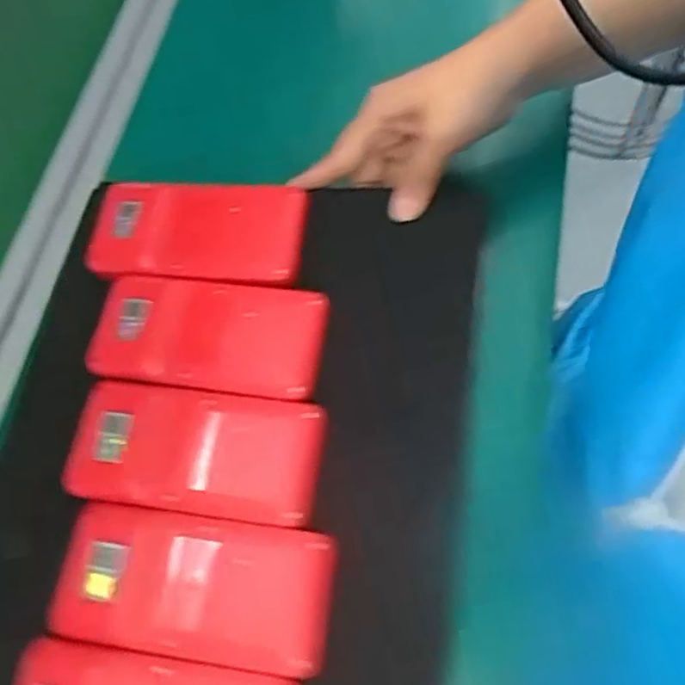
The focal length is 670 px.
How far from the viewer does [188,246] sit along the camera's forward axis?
0.38 metres

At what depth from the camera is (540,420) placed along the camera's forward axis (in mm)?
409

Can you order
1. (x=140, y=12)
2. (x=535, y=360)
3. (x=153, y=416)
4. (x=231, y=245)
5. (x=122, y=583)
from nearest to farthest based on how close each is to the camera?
(x=122, y=583) → (x=153, y=416) → (x=231, y=245) → (x=535, y=360) → (x=140, y=12)

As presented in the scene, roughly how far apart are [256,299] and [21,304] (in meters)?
0.16

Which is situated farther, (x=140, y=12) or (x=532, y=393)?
(x=140, y=12)

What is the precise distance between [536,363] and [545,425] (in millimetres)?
39

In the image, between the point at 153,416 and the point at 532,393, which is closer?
the point at 153,416

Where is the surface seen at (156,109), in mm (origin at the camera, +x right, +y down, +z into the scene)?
(-158, -198, 571)

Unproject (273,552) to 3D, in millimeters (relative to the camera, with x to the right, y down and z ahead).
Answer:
(-32, 98, 314)

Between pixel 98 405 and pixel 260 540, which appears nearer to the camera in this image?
pixel 260 540

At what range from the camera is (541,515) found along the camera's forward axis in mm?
386

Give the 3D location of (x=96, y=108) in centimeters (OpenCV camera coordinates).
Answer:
(-18.3, -17.4, 50.1)

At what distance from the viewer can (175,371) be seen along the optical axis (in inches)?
13.97

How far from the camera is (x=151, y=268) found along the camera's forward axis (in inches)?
15.05

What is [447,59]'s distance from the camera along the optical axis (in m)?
0.36

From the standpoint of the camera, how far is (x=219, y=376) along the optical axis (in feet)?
1.16

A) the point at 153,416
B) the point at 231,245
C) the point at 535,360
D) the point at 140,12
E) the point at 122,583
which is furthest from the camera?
the point at 140,12

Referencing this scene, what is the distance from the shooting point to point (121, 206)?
394 millimetres

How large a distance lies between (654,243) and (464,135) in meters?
0.12

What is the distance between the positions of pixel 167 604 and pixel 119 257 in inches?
7.56

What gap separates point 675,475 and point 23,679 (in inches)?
11.13

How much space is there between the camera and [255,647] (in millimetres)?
298

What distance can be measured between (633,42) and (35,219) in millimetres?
385
